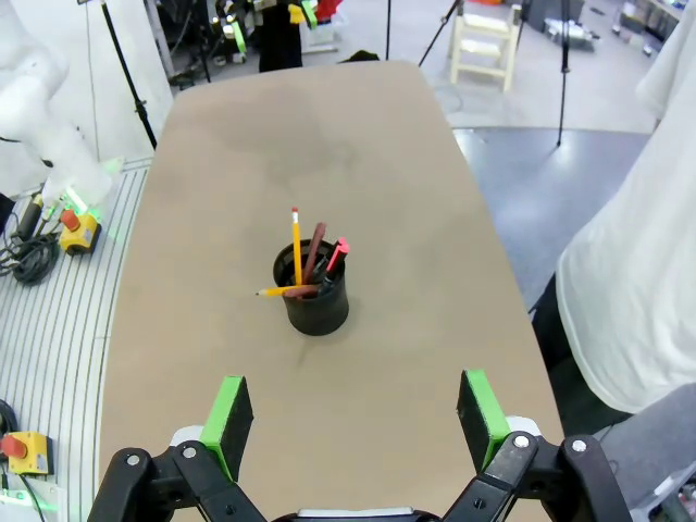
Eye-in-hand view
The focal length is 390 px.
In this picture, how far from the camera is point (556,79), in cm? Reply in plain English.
The depth of point (556,79) is 263.9cm.

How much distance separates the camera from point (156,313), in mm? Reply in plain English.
Seen from the camera, point (156,313) lies at a depth of 529mm.

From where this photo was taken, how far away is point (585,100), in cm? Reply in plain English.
The distance between the lens and point (585,100) is 249.7cm.

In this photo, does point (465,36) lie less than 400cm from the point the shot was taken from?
Yes.

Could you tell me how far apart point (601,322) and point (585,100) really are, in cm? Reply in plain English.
Measured point to point, point (601,322) and point (585,100) are 284.9cm apart.

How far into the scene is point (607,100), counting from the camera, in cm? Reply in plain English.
The range from the camera to point (607,100) is 252.6cm.

